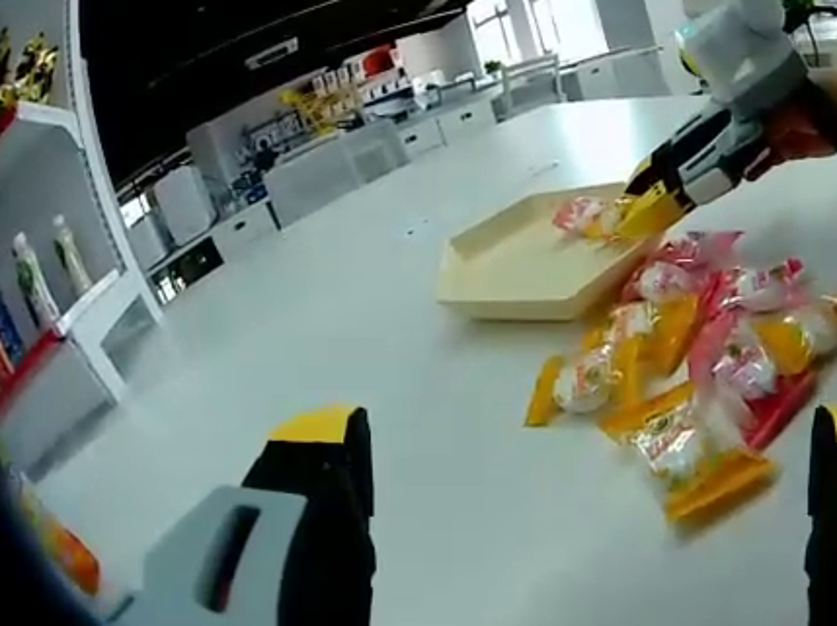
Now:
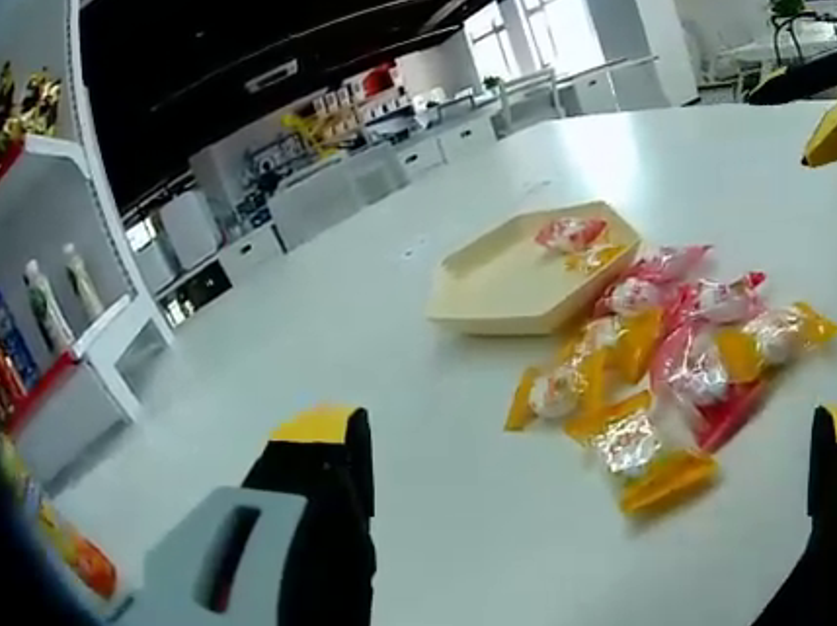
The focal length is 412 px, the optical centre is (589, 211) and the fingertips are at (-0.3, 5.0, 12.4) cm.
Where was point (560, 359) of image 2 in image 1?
[587, 348]
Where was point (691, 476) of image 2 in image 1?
[744, 477]
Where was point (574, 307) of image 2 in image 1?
[599, 291]
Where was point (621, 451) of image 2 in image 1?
[664, 449]
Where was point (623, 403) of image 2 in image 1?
[663, 396]
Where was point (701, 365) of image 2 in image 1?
[746, 355]
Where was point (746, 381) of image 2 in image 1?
[794, 373]
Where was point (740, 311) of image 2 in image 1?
[779, 299]
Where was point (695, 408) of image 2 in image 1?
[743, 402]
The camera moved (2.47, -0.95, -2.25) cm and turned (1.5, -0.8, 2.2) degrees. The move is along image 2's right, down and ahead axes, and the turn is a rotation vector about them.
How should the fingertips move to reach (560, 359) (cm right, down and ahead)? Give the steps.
Same point in image 1: (587, 348)
Lens distortion: small
Without the rotation = (587, 348) rotated by (-1.5, 0.8, -2.2) degrees = (598, 360)
Shift in x = 598 - 560 = 38 px
Pixels from centre = 598 - 589 = 9 px
Depth = (focal length · move right - pixels from centre · move ahead) / shift = (412 · 2.47 - 9 · (-2.25)) / 38 = (1017.64 - (-20.25)) / 38 = 1037.89 / 38 = 27.3 cm
Right of the camera ≈ -2.0 cm
Down from the camera ≈ 10.4 cm
Offset = (right, down, depth) - fingertips = (-2.0, 10.4, 27.3) - (-0.3, 5.0, 12.4) = (-1.7, 5.4, 14.9) cm
Would closing now pinch that exact spot? no
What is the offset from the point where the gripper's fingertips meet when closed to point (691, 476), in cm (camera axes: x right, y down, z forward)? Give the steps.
Same point in image 1: (744, 477)
Lens distortion: too large to triangulate
Depth ≈ 15.8 cm
Right of the camera ≈ 4.7 cm
Down from the camera ≈ 12.3 cm
Offset = (right, down, depth) - fingertips = (4.7, 12.3, 15.8) - (-0.3, 5.0, 12.4) = (5.0, 7.3, 3.4) cm
Would closing now pinch that exact spot? no
